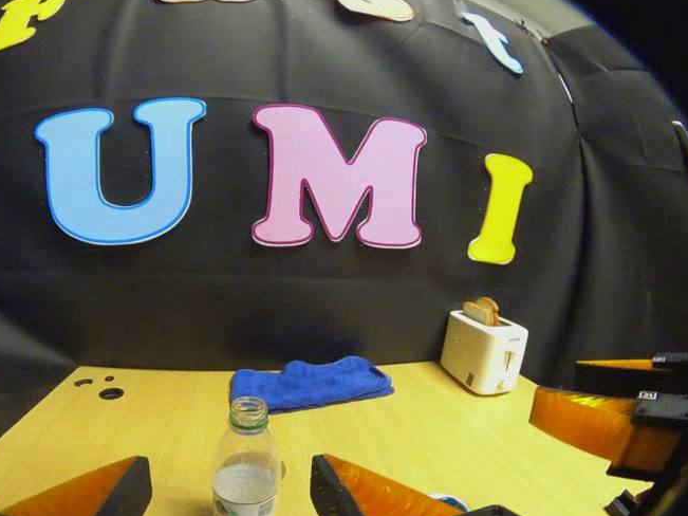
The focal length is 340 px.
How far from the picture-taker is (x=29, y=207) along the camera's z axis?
1.364 ft

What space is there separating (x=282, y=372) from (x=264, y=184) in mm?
418

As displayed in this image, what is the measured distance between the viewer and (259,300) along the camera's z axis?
621 millimetres

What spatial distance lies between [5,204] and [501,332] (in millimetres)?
1030

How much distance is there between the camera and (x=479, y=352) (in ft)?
2.179

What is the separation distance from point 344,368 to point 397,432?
0.218m

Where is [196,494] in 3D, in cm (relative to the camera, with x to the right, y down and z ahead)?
(-15.7, 33.2, 29.0)

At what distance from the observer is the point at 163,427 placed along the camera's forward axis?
0.418 metres

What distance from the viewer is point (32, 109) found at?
38.8cm

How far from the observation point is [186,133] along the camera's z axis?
519 millimetres

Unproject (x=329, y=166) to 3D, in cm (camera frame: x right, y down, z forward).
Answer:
(-1.8, -19.5, 62.2)

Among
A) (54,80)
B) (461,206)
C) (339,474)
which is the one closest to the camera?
(339,474)

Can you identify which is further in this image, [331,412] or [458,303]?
[458,303]

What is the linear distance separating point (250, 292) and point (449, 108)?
0.670 meters

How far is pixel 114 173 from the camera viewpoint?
0.479m

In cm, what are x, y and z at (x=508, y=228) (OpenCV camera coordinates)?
(42.0, -9.4, 77.3)

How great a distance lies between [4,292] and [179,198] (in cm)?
43.1

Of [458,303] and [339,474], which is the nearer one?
[339,474]

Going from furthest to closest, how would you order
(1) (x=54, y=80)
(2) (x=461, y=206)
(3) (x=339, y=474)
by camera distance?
(2) (x=461, y=206) → (1) (x=54, y=80) → (3) (x=339, y=474)

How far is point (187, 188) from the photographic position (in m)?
0.531

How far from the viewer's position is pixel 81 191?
0.453m

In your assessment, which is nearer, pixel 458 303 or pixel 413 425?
pixel 413 425

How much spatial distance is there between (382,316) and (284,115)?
497mm
